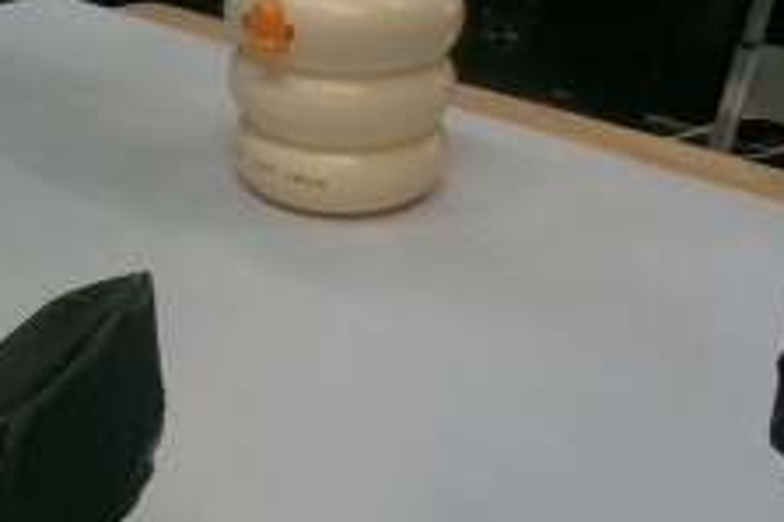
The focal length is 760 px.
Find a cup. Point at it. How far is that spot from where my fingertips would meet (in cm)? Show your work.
Where the fingertips would meet: pixel (451, 320), depth ≈ 11.2 cm
Cup: pixel (344, 15), depth ≈ 29.2 cm
Ahead = object depth − fingertip depth = 29.2 − 11.2 = 18.0 cm
Right of the fingertips ≈ -2.6 cm
Down from the fingertips ≈ -10.6 cm
Total distance = √(ahead² + right² + down²) = √(18.0² + (-2.6)² + (-10.6)²) = 21.1 cm
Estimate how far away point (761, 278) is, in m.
0.32
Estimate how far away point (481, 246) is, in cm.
33.0
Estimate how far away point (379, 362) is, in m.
0.26
